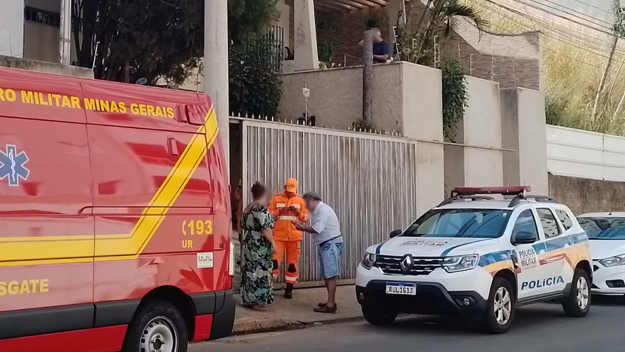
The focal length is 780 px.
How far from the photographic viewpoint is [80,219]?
634cm

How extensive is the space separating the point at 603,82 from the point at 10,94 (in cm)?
2718

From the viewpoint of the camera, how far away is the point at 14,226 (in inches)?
231

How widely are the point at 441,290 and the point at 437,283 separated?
0.30 feet

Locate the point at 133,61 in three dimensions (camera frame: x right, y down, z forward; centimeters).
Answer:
(-338, -215, 1466)

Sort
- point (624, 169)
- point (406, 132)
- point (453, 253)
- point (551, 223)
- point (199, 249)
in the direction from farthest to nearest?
point (624, 169), point (406, 132), point (551, 223), point (453, 253), point (199, 249)

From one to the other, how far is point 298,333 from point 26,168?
496 cm

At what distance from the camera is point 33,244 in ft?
19.7

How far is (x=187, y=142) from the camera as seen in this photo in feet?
24.1

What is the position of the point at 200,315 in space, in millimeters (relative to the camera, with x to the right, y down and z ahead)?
(-1053, 1310, 7309)

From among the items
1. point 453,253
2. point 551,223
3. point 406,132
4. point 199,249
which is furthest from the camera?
point 406,132

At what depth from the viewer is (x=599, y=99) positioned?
29234 mm

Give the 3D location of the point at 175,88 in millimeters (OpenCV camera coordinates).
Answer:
(-1385, -884, 7875)

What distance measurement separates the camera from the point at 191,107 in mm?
7547

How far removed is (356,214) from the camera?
555 inches

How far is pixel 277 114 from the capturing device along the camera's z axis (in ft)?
55.8

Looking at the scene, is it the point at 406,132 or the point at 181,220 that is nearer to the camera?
the point at 181,220

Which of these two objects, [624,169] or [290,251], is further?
[624,169]

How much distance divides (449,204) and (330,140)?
3079mm

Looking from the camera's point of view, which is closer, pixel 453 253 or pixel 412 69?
pixel 453 253

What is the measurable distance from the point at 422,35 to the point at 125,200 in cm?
1354

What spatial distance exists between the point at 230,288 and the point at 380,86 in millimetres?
8986

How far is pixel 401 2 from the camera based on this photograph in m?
21.8
